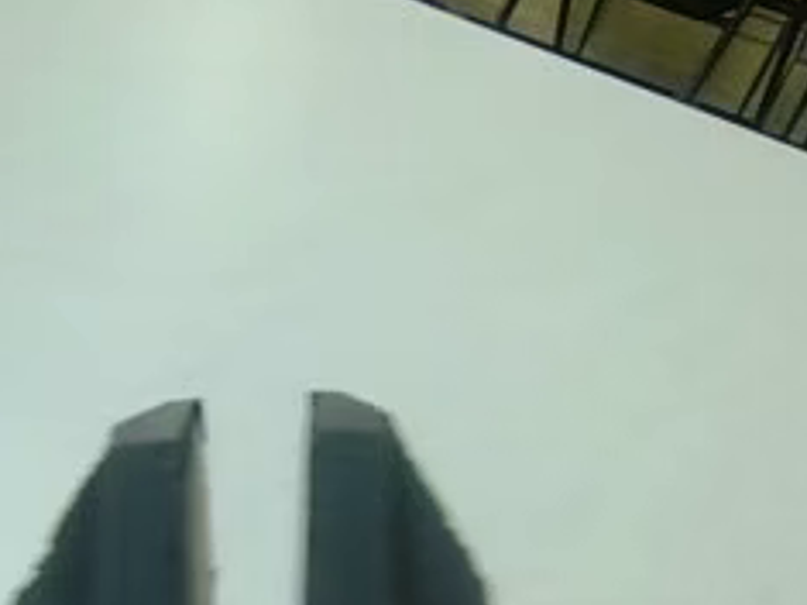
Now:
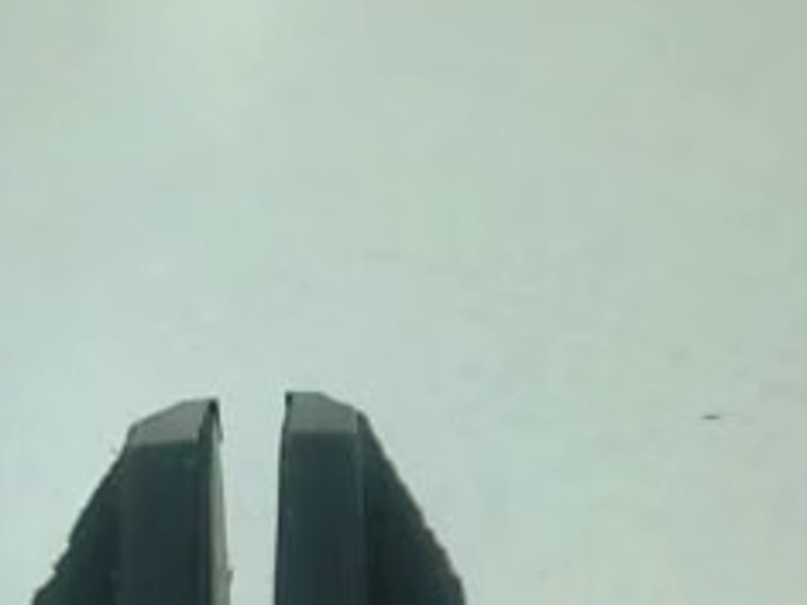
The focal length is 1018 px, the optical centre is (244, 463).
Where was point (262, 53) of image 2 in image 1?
[280, 257]
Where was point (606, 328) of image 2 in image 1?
[557, 589]
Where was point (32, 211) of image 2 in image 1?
[57, 383]
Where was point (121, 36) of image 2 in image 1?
[154, 215]
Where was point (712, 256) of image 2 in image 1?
[654, 533]
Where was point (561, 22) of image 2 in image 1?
[545, 276]
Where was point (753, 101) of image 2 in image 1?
[702, 385]
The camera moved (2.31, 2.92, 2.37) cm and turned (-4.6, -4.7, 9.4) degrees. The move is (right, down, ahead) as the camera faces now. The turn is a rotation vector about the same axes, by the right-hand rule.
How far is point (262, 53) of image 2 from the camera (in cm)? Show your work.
Match in image 1: (280, 257)
Lens distortion: small
Corrected for the turn = (280, 257) rotated by (4.6, 4.7, -9.4) degrees = (323, 159)
Shift in y = 159 - 53 = 106 px
Pixels from centre = 159 - 463 = -304 px
Depth = (focal length · move down - pixels from centre · move ahead) / shift = (1018 · 2.92 - (-304) · 2.37) / 106 = (2972.56 - (-720.48)) / 106 = 3693.04 / 106 = 34.8 cm
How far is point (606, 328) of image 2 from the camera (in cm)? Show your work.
Match in image 1: (557, 589)
Lens distortion: small
Corrected for the turn = (557, 589) rotated by (4.6, 4.7, -9.4) degrees = (659, 449)
Shift in y = 449 - 328 = 121 px
Pixels from centre = 449 - 463 = -14 px
Depth = (focal length · move down - pixels from centre · move ahead) / shift = (1018 · 2.92 - (-14) · 2.37) / 121 = (2972.56 - (-33.18)) / 121 = 3005.74 / 121 = 24.8 cm
